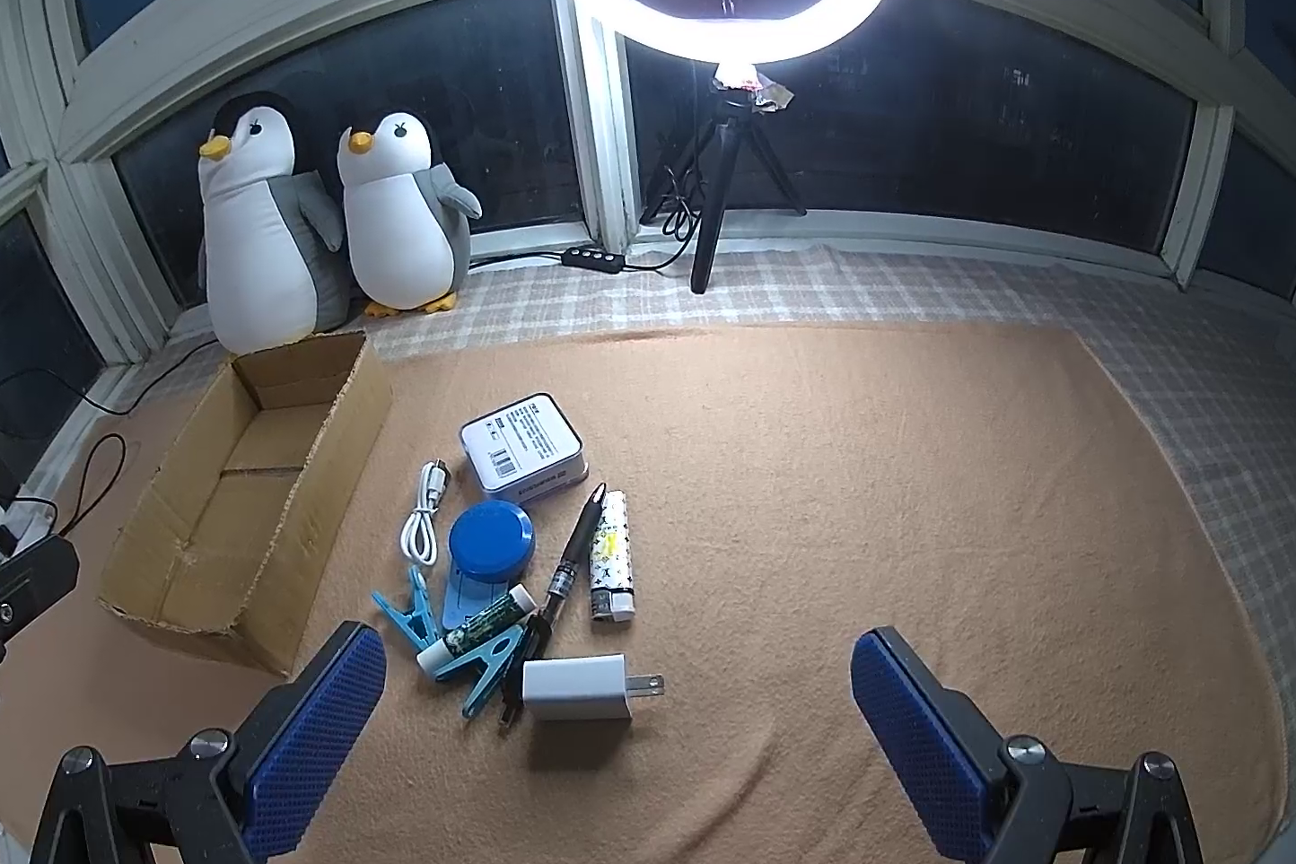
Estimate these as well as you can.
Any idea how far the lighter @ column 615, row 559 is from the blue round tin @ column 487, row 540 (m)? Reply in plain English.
Straight-line distance, the lighter @ column 615, row 559 to the blue round tin @ column 487, row 540: 0.074 metres.
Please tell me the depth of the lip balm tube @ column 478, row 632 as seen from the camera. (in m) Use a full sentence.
The z-distance from the camera to the lip balm tube @ column 478, row 632 is 0.277 metres.
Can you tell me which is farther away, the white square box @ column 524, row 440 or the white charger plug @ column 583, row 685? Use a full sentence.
When the white square box @ column 524, row 440 and the white charger plug @ column 583, row 685 are compared by camera distance, the farther is the white square box.
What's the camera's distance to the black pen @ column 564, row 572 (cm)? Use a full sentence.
The distance from the camera to the black pen @ column 564, row 572 is 29.7 centimetres.
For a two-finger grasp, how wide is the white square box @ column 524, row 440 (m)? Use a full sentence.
The estimated width of the white square box @ column 524, row 440 is 0.072 metres.
